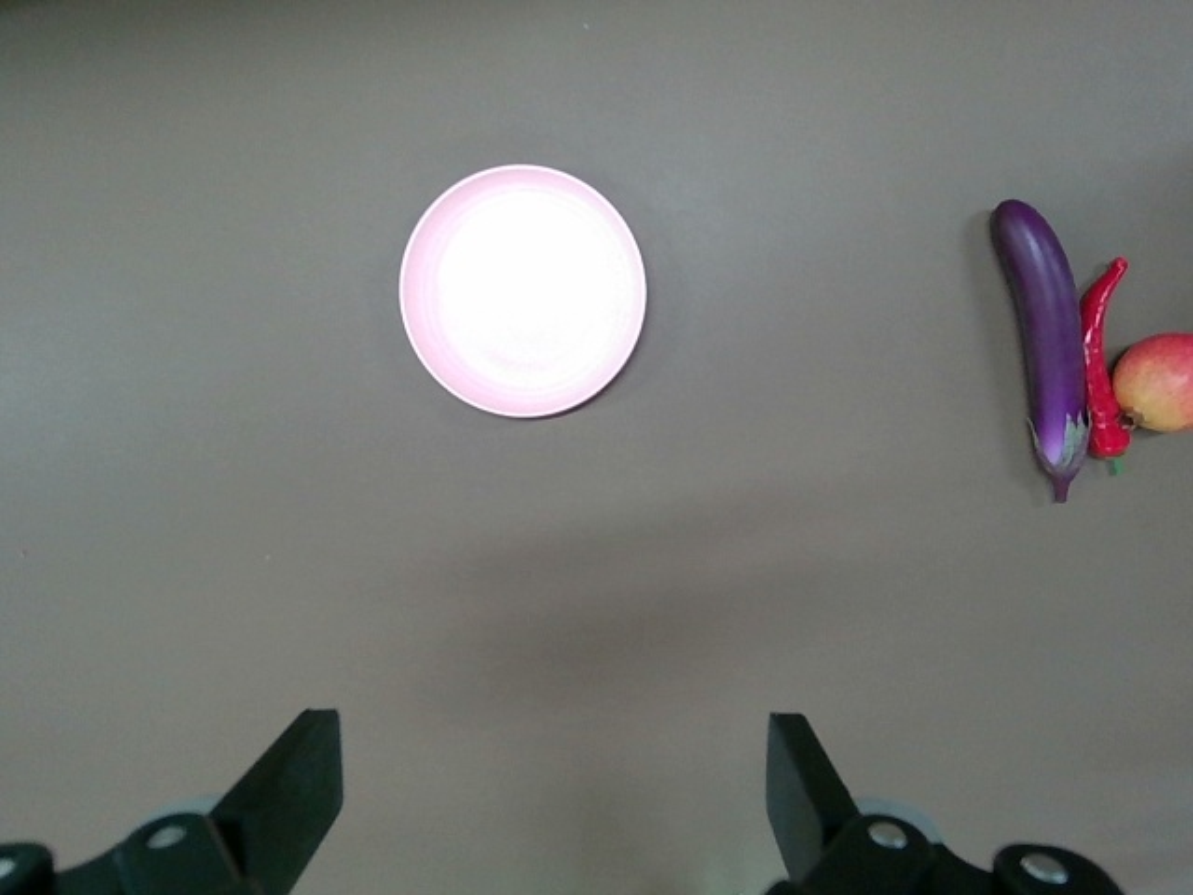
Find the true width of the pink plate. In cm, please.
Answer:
Approximately 19.7cm
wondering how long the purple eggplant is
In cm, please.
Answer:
Approximately 22.0cm
